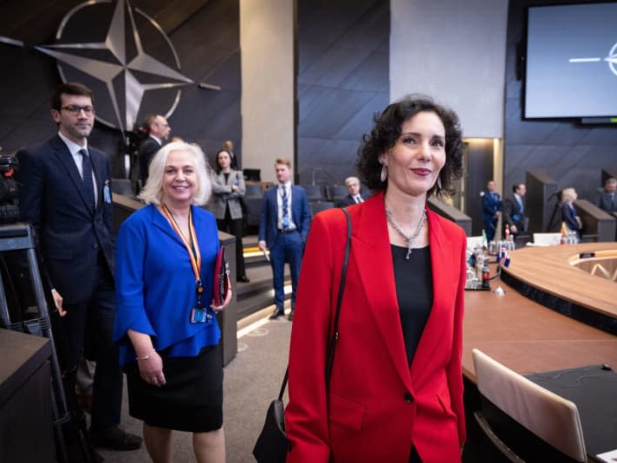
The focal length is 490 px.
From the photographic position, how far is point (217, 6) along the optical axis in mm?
9662

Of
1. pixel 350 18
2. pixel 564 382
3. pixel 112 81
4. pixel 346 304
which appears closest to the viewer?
pixel 346 304

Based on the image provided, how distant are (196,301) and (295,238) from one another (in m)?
3.34

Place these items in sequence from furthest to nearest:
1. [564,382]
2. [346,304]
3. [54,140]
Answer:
[54,140] > [564,382] > [346,304]

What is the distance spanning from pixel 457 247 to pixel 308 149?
9.97 meters

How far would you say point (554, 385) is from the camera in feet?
5.33

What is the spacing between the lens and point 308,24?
35.6 ft

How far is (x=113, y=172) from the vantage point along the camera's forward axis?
827 centimetres

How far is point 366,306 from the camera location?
1.22m

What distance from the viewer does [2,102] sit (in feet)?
23.0

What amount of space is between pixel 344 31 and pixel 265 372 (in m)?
9.44

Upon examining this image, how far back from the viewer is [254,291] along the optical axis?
5.82 meters

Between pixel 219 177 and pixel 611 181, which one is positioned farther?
pixel 611 181

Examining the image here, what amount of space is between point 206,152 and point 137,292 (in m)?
8.27

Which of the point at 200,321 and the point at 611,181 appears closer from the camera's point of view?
the point at 200,321

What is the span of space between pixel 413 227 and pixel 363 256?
19 centimetres

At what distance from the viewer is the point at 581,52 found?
1168cm

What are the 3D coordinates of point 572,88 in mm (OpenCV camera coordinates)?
(6425, -3470, 11745)

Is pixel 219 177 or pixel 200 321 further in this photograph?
pixel 219 177

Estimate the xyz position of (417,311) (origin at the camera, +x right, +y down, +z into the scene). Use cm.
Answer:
(28, 21, 125)

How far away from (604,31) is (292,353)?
44.5 feet

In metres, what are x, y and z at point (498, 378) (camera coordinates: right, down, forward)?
(0.56, 0.43, 1.41)

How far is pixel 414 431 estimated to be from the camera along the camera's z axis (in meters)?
1.23
